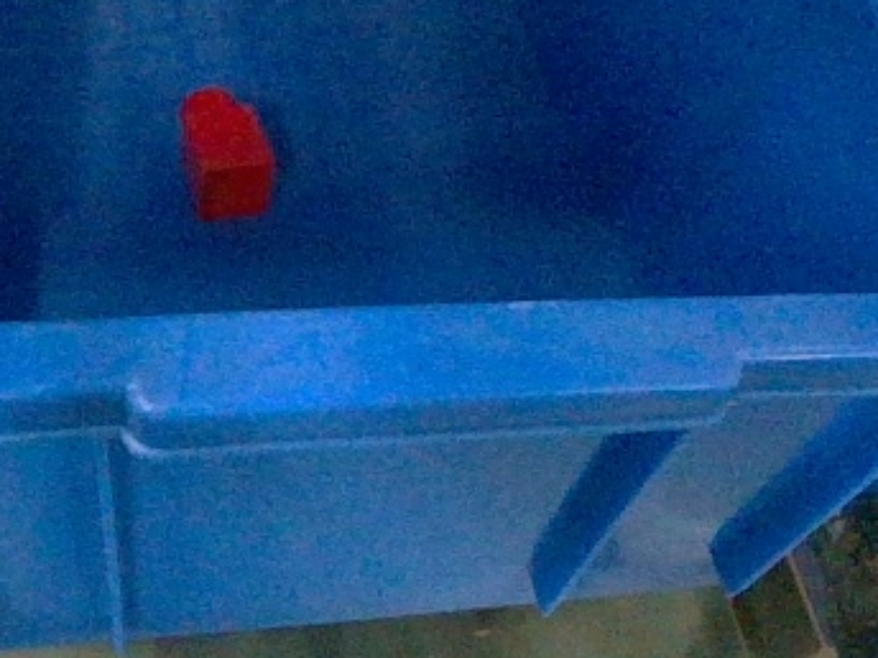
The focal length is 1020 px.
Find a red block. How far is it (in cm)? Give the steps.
Location: (225, 141)
Edges: (223, 91), (235, 218)
Size in the image = √((235 - 223)² + (218 - 91)²) = 128 px
Physical size ≈ 5.6 cm
Distance = focal length · physical size / size in the image = 1020 · 5.6 / 128 = 44.6 cm
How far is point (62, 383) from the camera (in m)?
0.183
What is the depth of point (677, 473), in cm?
27.1
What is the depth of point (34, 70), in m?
0.501
